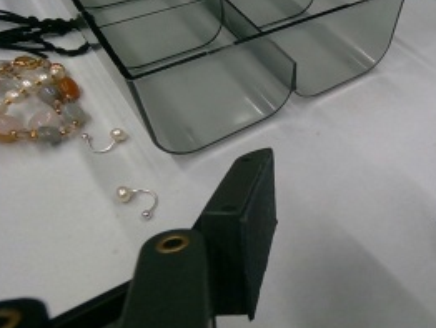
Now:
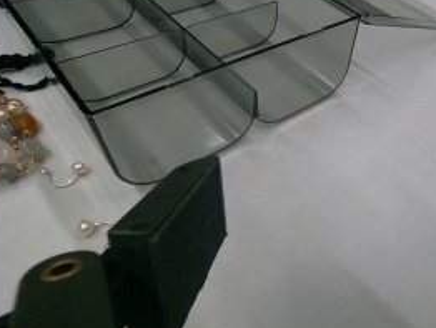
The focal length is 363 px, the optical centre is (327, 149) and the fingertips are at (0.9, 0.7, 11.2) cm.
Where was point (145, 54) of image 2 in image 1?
[182, 21]
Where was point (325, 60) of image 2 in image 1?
[366, 34]
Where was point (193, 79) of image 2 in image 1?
[231, 47]
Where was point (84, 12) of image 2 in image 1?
out of view
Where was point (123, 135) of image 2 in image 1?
[161, 103]
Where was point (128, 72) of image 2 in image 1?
[166, 39]
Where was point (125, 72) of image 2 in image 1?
[163, 39]
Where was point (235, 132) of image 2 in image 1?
[272, 105]
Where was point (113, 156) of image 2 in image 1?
[151, 124]
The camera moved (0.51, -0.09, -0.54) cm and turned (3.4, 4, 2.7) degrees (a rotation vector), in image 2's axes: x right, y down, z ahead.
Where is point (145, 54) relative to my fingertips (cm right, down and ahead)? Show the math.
Same point in image 1: (182, 21)
Lens distortion: small
Without the rotation = (182, 21) rotated by (-3.4, -4, -2.7) degrees = (149, 49)
Parallax in y = 49 - 54 = -5 px, too small to triangulate
Depth by eye ≈ 17.2 cm
Right of the camera = (x - centre x) · depth / focal length = (145 - 327) · 17.2 / 363 = -8.6 cm
Down from the camera = (y - centre y) · depth / focal length = (54 - 149) · 17.2 / 363 = -4.5 cm
From the fingertips = (right, down, depth) - fingertips = (-8.6, -4.5, 17.2) - (0.9, 0.7, 11.2) = (-9.5, -5.2, 6.0) cm
Between the fingers? no
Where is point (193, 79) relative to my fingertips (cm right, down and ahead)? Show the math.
Same point in image 1: (231, 47)
Lens distortion: small
Without the rotation = (231, 47) rotated by (-3.4, -4, -2.7) degrees = (201, 73)
Parallax in x = 201 - 193 = 8 px, too small to triangulate
Depth by eye ≈ 12.5 cm
Right of the camera = (x - centre x) · depth / focal length = (193 - 327) · 12.5 / 363 = -4.6 cm
Down from the camera = (y - centre y) · depth / focal length = (79 - 149) · 12.5 / 363 = -2.4 cm
From the fingertips = (right, down, depth) - fingertips = (-4.6, -2.4, 12.5) - (0.9, 0.7, 11.2) = (-5.5, -3.1, 1.3) cm
Between the fingers? no
